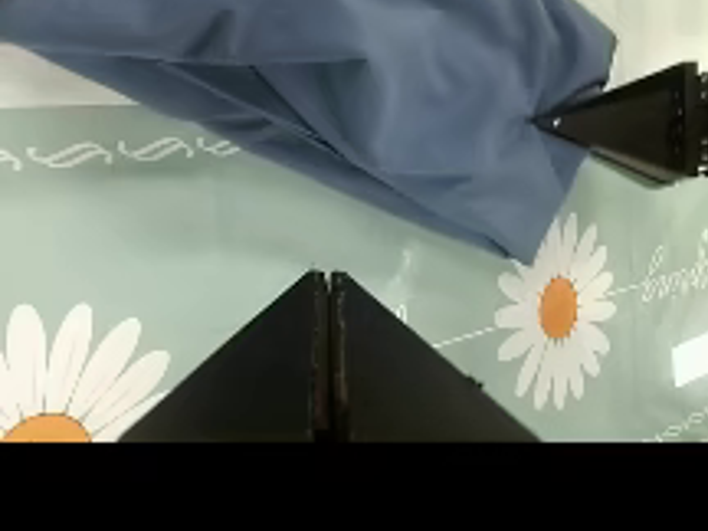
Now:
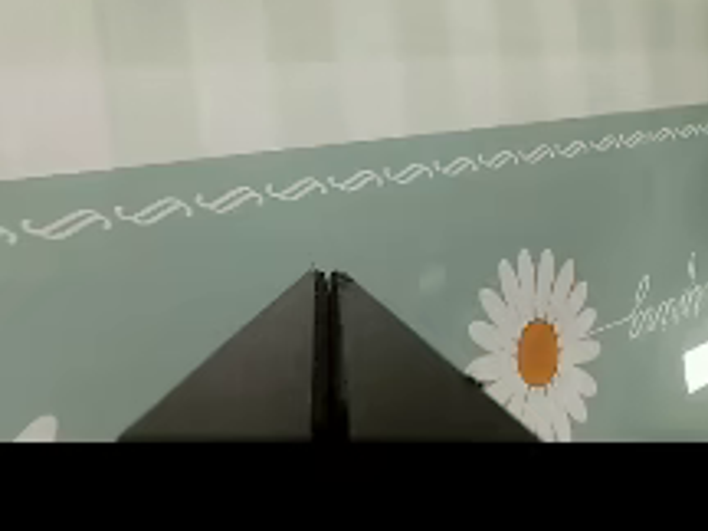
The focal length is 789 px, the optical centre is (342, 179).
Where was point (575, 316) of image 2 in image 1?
[594, 277]
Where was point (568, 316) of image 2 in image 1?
[588, 276]
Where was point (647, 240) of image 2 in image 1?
[664, 213]
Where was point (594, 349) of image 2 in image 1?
[610, 309]
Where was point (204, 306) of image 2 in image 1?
[270, 236]
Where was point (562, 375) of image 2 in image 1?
[578, 330]
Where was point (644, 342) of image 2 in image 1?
[654, 308]
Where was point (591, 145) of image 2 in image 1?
hidden
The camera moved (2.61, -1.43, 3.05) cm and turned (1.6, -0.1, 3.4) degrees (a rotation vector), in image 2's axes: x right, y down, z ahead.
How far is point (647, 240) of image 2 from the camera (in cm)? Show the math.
Match in image 1: (664, 213)
Lens distortion: small
Without the rotation = (664, 213) rotated by (-1.6, 0.1, -3.4) degrees = (668, 216)
Shift in y = 216 − 240 = -24 px
Pixels from centre = 216 − 179 = 37 px
Depth = (focal length × move down − pixels from centre × move ahead) / shift = (789 × (-1.43) − 37 × 3.05) / (-24) = (-1128.27 − 112.85) / (-24) = -1241.12 / (-24) = 51.7 cm
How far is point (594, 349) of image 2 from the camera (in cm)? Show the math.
Match in image 1: (610, 309)
Lens distortion: small
Without the rotation = (610, 309) rotated by (-1.6, 0.1, -3.4) degrees = (621, 316)
Shift in y = 316 − 349 = -33 px
Pixels from centre = 316 − 179 = 137 px
Depth = (focal length × move down − pixels from centre × move ahead) / shift = (789 × (-1.43) − 137 × 3.05) / (-33) = (-1128.27 − 417.85) / (-33) = -1546.12 / (-33) = 46.9 cm
